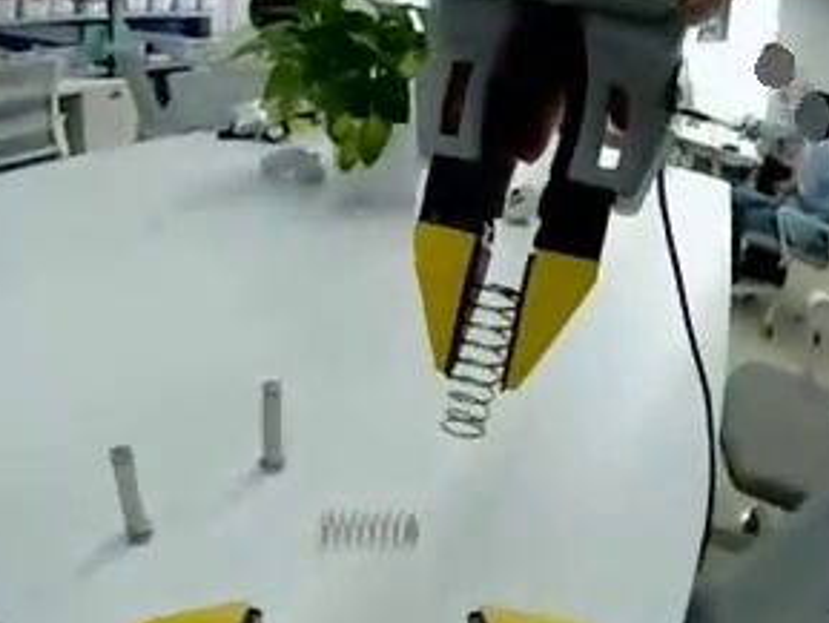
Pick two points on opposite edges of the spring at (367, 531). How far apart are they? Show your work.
Physical span ~ 5.4 cm
Edge pixels: (319, 531), (417, 531)
Span in pixels = 417 - 319 = 98 px
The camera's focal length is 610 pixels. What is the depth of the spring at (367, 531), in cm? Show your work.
Distance from the camera = focal length * physical span / span in pixels = 610 * 5.4 / 98 = 33.6 cm
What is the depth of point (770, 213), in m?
2.581
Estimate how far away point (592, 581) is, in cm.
29.5
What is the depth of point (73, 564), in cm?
27.3
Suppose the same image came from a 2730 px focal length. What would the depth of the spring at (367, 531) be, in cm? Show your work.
Distance from the camera = focal length * physical span / span in pixels = 2730 * 5.4 / 98 = 150.4 cm
